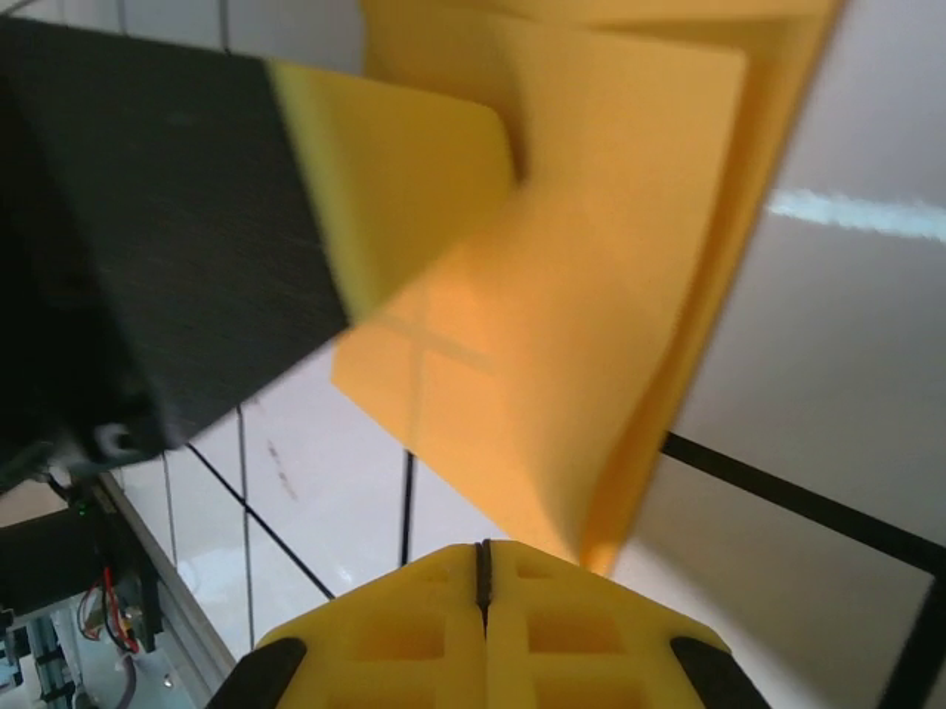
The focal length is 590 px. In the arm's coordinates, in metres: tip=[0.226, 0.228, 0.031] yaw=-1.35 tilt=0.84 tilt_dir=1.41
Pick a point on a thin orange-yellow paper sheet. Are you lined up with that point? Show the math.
Thin orange-yellow paper sheet: at (529, 365)
Spot straight below the gripper: (574, 527)
Gap right in the image ≈ -0.010 m
Gap up in the image ≈ 0.029 m
Image right, in the arm's axes = (cos(yaw), sin(yaw)) = (cos(-1.35), sin(-1.35)) = (0.219, -0.976)
Image up, in the arm's axes = (-sin(yaw), cos(yaw)) = (0.976, 0.219)
Move = gap right * image right + gap up * image up = -0.010 * (0.219, -0.976) + 0.029 * (0.976, 0.219) = (0.026, 0.016) m
Goal = tip + move = (0.226, 0.228) + (0.026, 0.016) = (0.252, 0.244) m
Length of the move = sqrt(0.026^2 + 0.016^2) = 0.031 m
Lined up (within 0.02 m)? 0.031 >= 0.02, so no
